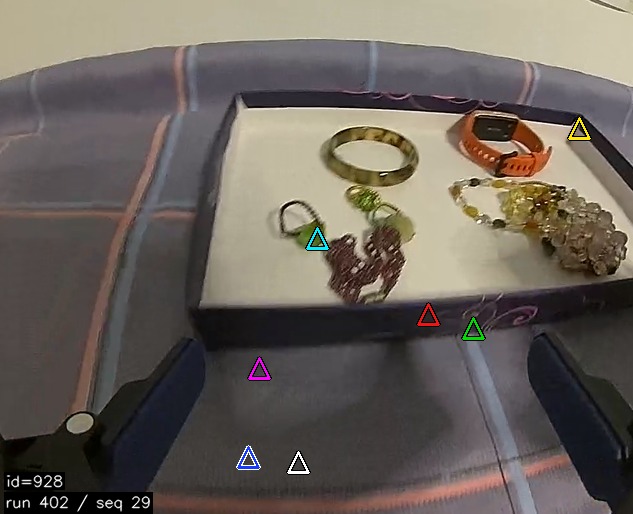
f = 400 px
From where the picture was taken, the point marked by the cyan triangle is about two hundred five millimetres away.
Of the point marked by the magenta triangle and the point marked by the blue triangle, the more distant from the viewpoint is the point marked by the magenta triangle.
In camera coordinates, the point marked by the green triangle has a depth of one hundred sixty-eight millimetres.
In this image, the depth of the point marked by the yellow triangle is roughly two hundred eighty-five millimetres.
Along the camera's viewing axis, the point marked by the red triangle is one hundred fifty-five millimetres out.
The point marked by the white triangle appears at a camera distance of one hundred thirty-four millimetres.
